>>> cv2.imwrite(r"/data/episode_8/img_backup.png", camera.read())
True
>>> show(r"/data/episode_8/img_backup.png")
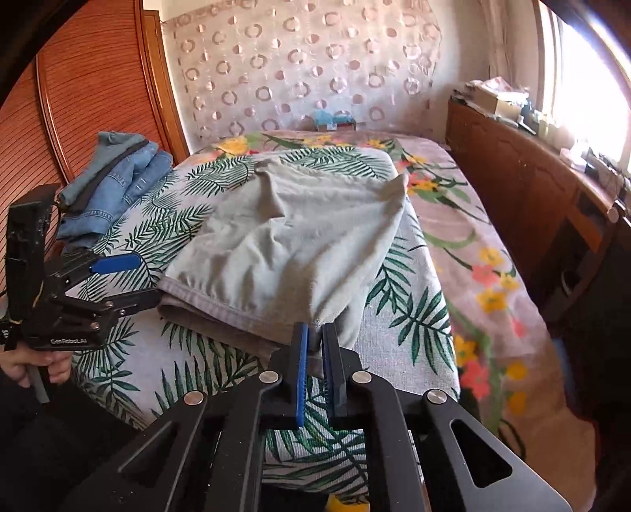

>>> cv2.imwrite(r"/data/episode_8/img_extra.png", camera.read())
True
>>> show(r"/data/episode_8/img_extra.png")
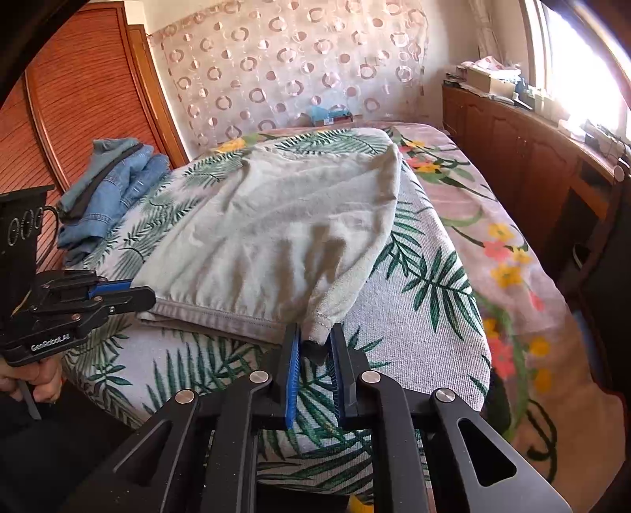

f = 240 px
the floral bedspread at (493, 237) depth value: 49.4 centimetres
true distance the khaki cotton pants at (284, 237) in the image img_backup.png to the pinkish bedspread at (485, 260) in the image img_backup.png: 57.6 centimetres
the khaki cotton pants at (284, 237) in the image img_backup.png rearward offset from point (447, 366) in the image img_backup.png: 8.4 centimetres
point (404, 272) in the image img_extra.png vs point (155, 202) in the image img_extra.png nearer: point (404, 272) in the image img_extra.png
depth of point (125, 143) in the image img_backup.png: 33.3 centimetres
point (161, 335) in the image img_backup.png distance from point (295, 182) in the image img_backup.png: 24.4 centimetres
